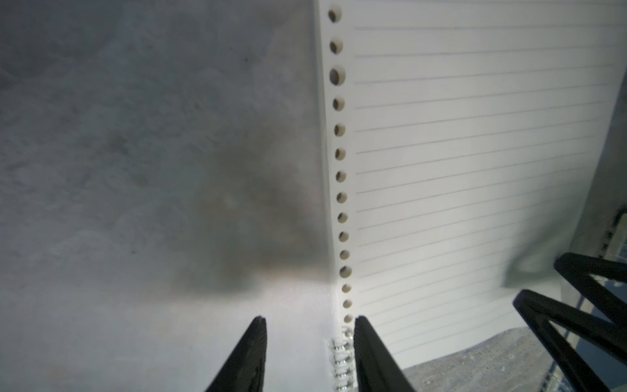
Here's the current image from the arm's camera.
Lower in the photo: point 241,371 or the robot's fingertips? point 241,371
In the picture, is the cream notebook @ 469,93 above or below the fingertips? above
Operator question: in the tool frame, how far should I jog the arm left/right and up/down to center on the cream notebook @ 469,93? 80 mm to the right, 83 mm up
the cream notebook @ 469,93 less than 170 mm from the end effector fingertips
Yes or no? yes
